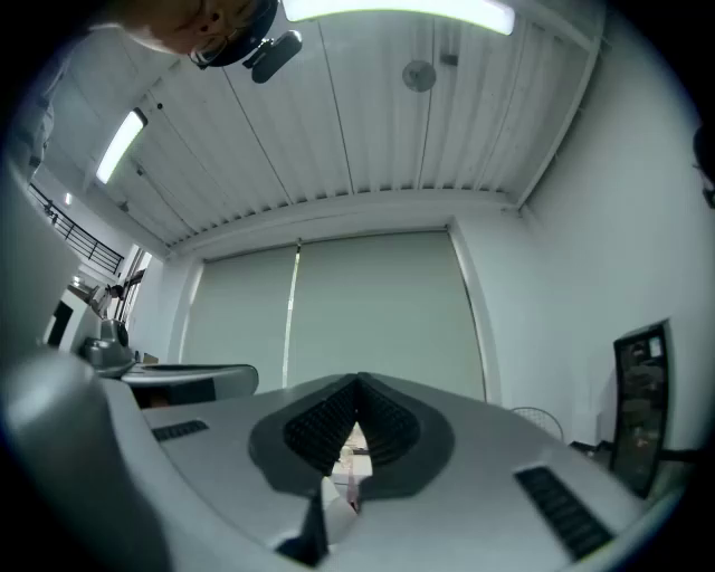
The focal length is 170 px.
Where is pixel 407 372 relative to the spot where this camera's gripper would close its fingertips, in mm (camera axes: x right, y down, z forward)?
(410, 623, 1133)

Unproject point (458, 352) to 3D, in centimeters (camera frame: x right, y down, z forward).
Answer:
(84.9, 53.7, 123.6)

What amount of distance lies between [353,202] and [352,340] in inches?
52.87

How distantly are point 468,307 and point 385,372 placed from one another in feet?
3.071

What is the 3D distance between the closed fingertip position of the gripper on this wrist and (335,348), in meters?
1.380

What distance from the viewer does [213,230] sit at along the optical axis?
1.867 meters

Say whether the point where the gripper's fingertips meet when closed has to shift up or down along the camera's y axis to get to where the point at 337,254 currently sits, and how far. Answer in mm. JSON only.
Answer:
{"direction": "up", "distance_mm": 417}

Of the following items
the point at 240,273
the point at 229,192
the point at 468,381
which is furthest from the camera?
the point at 240,273

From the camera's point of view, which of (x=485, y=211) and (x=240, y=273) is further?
(x=240, y=273)

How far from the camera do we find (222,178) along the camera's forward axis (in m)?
1.293

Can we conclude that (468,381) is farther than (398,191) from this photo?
No

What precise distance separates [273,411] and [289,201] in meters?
2.084

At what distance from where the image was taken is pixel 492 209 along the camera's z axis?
60.09 inches

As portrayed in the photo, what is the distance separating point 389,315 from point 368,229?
0.980m

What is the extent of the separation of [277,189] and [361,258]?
117.5cm

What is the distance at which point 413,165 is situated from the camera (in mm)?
1381

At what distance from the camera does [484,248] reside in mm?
1362

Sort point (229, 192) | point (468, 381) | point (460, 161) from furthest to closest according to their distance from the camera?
point (229, 192) → point (460, 161) → point (468, 381)

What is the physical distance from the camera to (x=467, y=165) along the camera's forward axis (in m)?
1.313

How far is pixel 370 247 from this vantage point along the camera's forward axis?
1.744 meters

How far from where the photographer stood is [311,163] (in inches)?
52.61

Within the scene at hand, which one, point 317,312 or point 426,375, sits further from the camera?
point 317,312

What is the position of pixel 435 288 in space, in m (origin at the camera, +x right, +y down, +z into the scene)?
(0.726, 0.005, 1.480)

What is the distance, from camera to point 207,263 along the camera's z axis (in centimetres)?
208.3

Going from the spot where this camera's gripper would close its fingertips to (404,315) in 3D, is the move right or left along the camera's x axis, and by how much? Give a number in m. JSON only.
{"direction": "right", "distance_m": 0.425}

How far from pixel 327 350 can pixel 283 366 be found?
454mm

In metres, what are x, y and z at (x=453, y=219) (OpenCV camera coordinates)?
(1.036, -0.742, 1.601)
